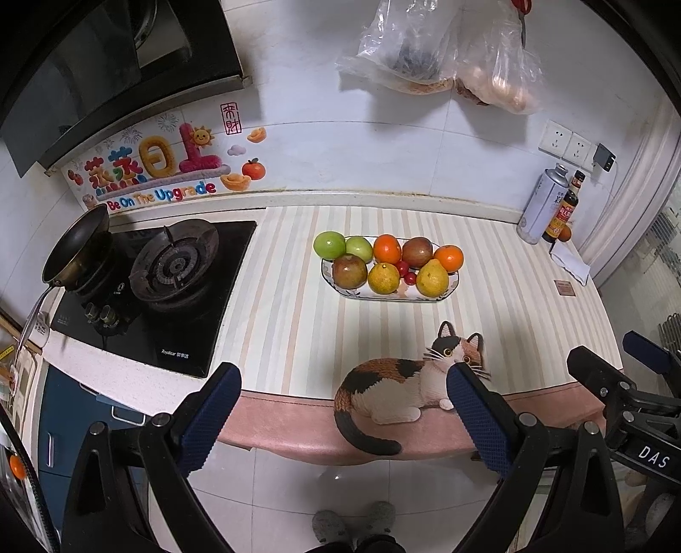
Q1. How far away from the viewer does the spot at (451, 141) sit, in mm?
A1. About 486 millimeters.

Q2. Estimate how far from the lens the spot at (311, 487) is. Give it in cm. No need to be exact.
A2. About 87 centimeters.

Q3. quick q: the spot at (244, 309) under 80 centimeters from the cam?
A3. Yes.

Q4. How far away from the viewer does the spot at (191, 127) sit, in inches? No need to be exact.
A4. About 18 inches.

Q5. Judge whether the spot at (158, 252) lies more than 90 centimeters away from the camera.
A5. No.

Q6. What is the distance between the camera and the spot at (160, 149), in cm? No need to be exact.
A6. About 49 centimeters.

